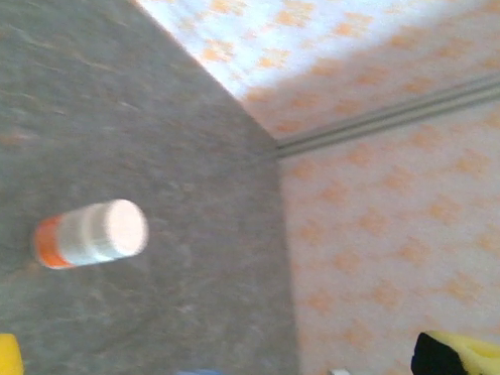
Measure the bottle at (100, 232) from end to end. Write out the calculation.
Physical size ≈ 9.0 cm
Edges: (35, 246), (147, 223)
Size in pixels = √((147 - 35)² + (246 - 223)²) = 114 px
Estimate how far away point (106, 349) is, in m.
0.351
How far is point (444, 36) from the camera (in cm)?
59.3
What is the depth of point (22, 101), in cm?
32.9
